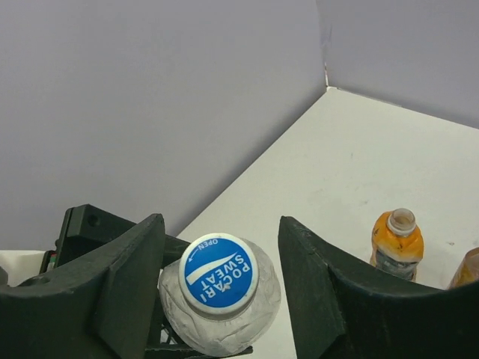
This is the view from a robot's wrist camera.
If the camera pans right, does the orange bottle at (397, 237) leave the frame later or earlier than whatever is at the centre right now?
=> later
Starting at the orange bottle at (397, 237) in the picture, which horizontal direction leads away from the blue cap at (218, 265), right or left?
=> right
